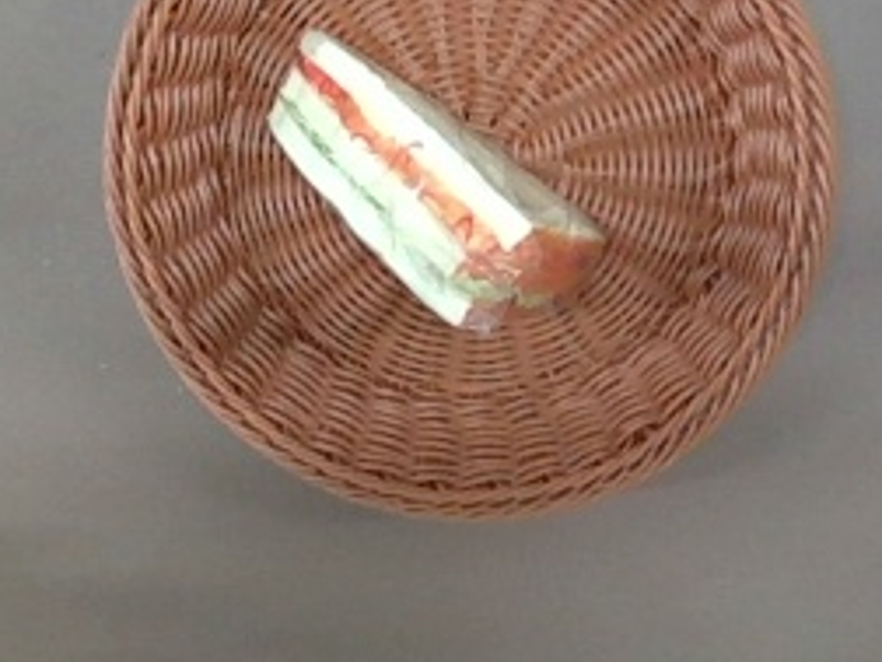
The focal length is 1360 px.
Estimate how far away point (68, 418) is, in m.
0.625
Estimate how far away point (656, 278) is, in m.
0.594
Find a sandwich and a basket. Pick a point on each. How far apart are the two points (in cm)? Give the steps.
Sandwich: pixel (425, 180), depth ≈ 49.8 cm
Basket: pixel (208, 309), depth ≈ 57.4 cm
Gap in the image plane ≈ 11.0 cm
Depth gap = 57.4 - 49.8 = 7.6 cm
Straight-line distance = sqrt(gap in the image plane^2 + depth gap^2) = sqrt(11.0^2 + 7.6^2) = 13.4 cm
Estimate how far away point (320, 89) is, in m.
0.541
